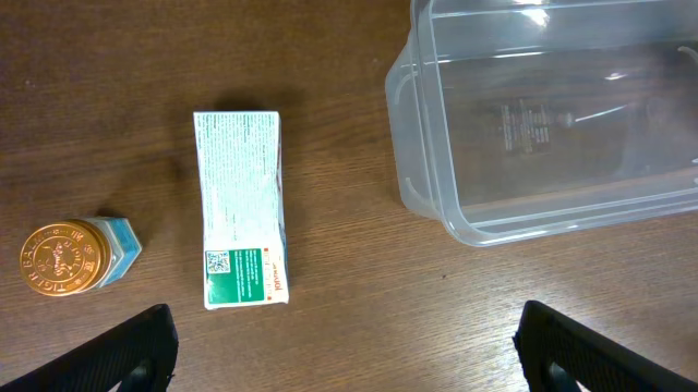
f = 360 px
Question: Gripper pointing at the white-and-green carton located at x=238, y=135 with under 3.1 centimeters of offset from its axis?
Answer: no

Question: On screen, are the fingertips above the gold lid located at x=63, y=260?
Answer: no

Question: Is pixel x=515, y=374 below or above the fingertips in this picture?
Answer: below

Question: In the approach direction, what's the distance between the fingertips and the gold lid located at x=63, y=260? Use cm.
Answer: approx. 7.5 centimeters

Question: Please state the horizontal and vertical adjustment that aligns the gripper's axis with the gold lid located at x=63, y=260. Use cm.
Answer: left: 14.5 centimeters, down: 3.6 centimeters

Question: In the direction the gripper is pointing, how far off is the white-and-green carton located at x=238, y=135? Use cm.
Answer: approx. 13.7 centimeters

